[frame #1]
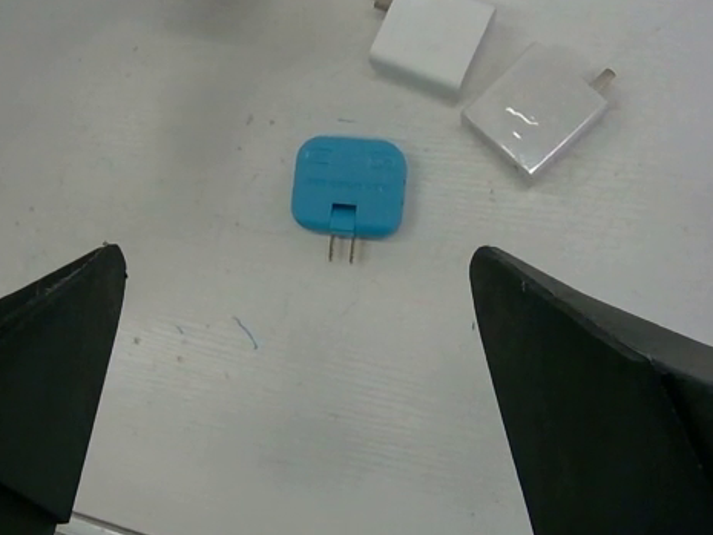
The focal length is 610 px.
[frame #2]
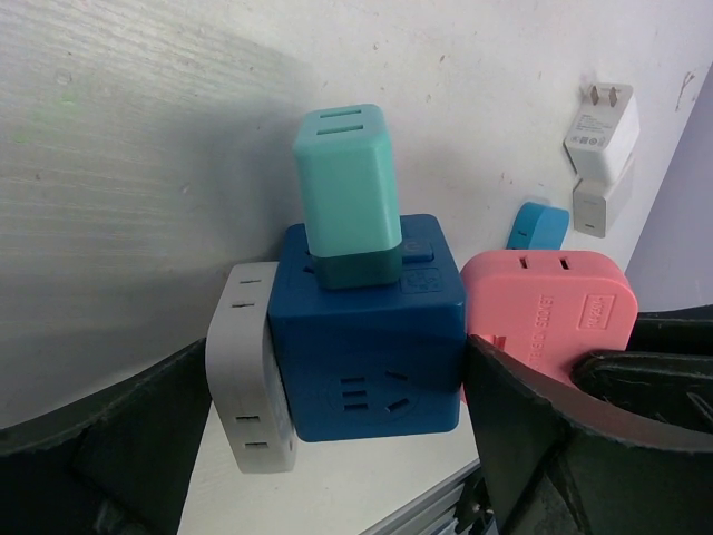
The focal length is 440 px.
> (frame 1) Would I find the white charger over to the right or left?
Right.
